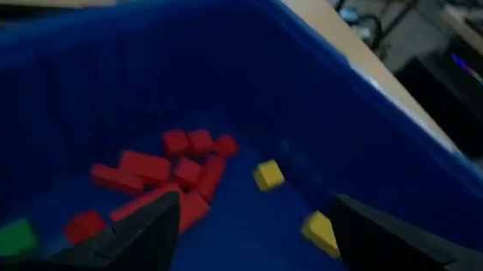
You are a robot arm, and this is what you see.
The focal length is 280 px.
<question>Would the gripper still be short of the yellow cube at (x=269, y=176) after advancing 8 inches in the direction it points? (yes/no)</question>
<answer>Yes</answer>
<question>to point at the block at (x=12, y=239) how must the gripper move in left right and up down
In inches, please. Use signs: + is right and up.</question>
<answer>(-8.8, -4.6)</answer>
<question>How far is the block at (x=12, y=239) beyond where the jaws currently end, along the gripper axis? In inches, please.</question>
<answer>5.1</answer>
<question>How far to the side of the end effector does the yellow cube at (x=269, y=176) lie? In inches, please. Count right as positive.</question>
<answer>1.9</answer>
